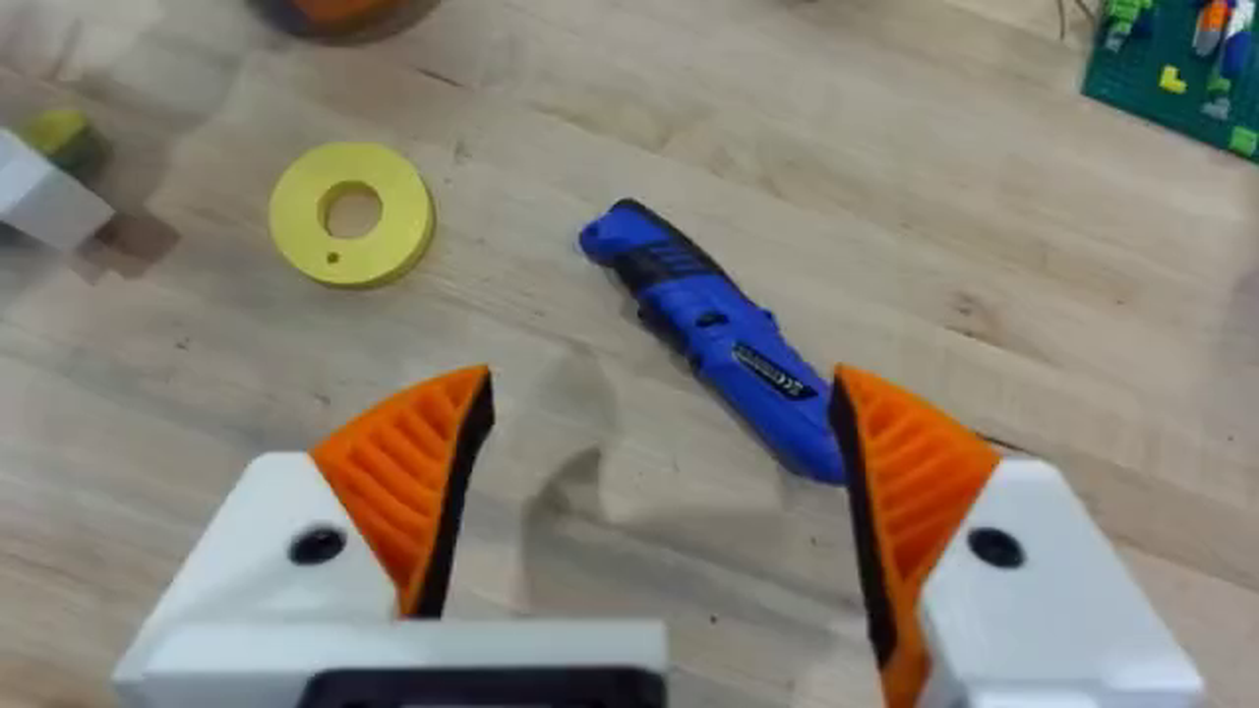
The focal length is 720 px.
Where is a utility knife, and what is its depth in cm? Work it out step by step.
Position in the image: (713, 335)
Opposite edges: (695, 373), (763, 307)
Span in the image = √((763 - 695)² + (373 - 307)²) = 95 px
Real span ≈ 5.3 cm
Distance = focal length · real span / span in the image = 720 · 5.3 / 95 = 40.2 cm
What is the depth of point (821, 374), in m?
0.431
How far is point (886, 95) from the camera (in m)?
0.476
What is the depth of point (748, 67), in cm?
47.2
